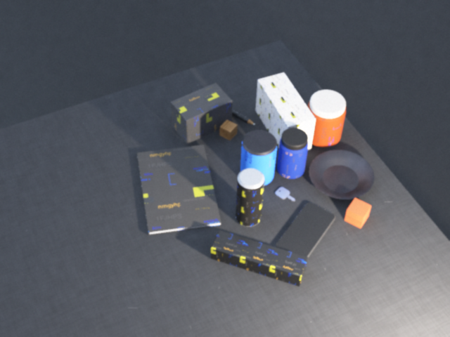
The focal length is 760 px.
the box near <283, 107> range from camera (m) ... 1.68
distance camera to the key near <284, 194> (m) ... 1.65
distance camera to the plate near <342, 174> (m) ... 1.68
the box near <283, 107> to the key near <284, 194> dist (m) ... 0.19
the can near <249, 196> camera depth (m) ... 1.51
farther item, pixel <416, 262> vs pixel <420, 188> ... pixel <420, 188>
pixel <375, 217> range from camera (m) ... 1.61
